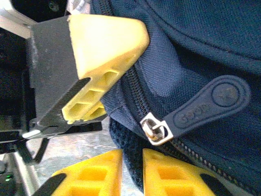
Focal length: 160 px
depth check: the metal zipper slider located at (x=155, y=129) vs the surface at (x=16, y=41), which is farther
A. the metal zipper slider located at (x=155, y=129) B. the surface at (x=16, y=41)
B
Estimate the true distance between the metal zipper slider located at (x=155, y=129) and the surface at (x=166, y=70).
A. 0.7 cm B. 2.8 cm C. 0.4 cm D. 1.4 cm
B
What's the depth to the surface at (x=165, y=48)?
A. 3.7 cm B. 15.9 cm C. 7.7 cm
C
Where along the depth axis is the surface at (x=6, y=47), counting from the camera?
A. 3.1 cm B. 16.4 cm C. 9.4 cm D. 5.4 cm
C
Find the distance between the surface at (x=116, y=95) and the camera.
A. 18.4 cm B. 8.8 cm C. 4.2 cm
B
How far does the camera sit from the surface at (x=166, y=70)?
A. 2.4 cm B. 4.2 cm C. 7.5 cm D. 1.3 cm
C
